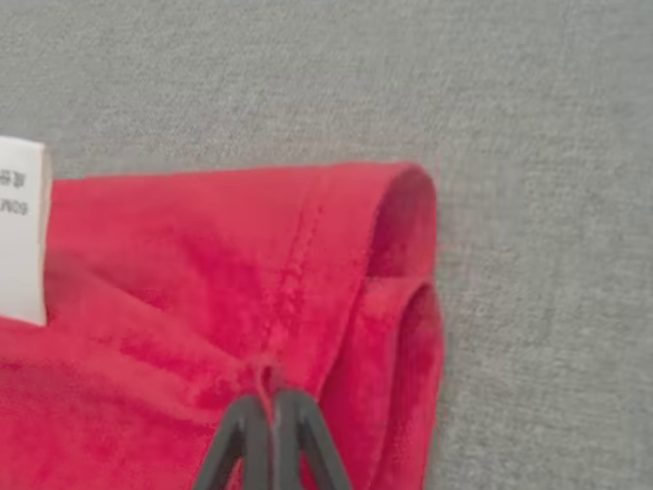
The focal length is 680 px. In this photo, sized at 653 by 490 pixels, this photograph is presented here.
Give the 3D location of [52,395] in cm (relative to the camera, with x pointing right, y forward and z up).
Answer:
(-5.3, 12.4, -2.9)

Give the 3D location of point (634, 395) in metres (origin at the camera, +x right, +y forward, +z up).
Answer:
(0.053, 0.120, -0.026)

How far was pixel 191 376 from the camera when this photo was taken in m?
0.118

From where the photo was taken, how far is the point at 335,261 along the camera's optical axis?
0.126 metres

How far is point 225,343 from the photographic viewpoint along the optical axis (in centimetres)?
12.6

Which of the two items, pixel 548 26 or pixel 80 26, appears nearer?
pixel 548 26

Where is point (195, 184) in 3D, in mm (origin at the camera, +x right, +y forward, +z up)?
(-29, 151, 13)

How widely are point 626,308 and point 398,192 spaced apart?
48 mm

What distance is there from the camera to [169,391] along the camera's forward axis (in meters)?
0.115

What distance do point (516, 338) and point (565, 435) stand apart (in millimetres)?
21

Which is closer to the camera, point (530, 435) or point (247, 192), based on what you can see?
point (530, 435)

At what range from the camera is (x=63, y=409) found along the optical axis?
0.124 meters

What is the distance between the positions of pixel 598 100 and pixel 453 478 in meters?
0.097

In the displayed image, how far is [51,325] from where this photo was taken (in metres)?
0.125

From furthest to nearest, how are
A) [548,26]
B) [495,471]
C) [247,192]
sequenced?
[548,26] > [247,192] > [495,471]

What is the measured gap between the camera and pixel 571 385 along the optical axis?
124mm

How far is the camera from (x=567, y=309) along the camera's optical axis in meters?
0.134

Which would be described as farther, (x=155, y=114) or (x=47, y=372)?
(x=155, y=114)

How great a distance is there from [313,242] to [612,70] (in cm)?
9.1

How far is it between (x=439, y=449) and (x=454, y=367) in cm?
1.7

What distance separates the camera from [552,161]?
6.25 inches

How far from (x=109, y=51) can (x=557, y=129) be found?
16.0 centimetres

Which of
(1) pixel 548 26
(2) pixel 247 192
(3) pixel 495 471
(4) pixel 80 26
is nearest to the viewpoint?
(3) pixel 495 471
